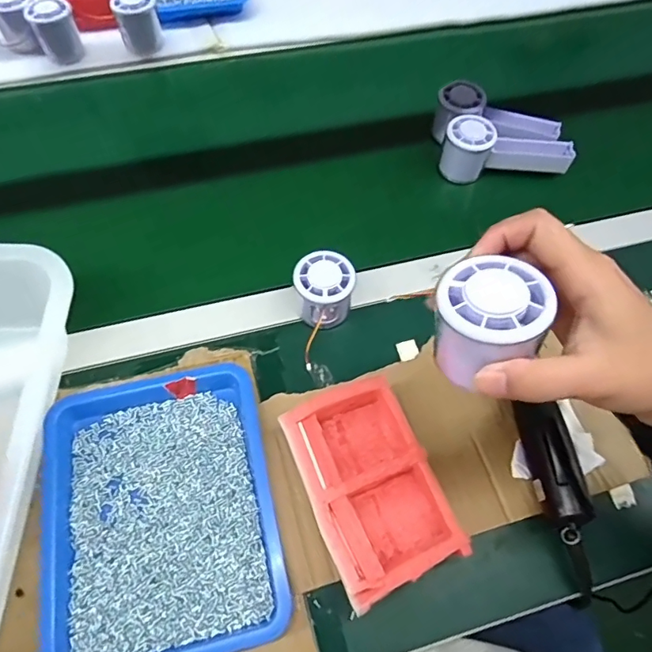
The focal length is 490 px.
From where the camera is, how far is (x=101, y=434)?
0.429 m

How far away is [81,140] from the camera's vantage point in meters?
0.895

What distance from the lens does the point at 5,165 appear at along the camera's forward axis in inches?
33.00

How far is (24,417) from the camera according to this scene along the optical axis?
0.361 m

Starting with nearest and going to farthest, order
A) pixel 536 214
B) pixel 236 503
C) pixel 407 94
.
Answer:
1. pixel 536 214
2. pixel 236 503
3. pixel 407 94

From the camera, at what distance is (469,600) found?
37.9cm

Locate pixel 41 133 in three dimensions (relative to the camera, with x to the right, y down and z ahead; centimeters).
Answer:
(-49.2, -33.3, 84.2)

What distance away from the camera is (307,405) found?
0.401m

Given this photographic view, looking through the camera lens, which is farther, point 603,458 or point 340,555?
point 603,458

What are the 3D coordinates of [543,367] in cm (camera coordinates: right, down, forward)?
(10.7, 2.0, 23.8)

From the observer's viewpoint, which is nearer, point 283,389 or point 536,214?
point 536,214

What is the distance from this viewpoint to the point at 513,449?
428mm

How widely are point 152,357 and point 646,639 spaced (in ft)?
3.809

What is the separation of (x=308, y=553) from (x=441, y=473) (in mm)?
131

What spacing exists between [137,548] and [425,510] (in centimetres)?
23.2

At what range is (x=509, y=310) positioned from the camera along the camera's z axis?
0.239 m

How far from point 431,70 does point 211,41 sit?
1.457 ft

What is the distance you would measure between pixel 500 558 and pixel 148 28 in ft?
2.463

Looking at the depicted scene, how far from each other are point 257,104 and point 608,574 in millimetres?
1116

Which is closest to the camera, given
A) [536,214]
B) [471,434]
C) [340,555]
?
[536,214]

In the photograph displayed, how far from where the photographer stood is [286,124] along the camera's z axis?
1.173m

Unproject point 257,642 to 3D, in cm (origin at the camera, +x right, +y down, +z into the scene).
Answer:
(-4.9, 22.5, 34.6)

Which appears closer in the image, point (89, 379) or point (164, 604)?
point (164, 604)
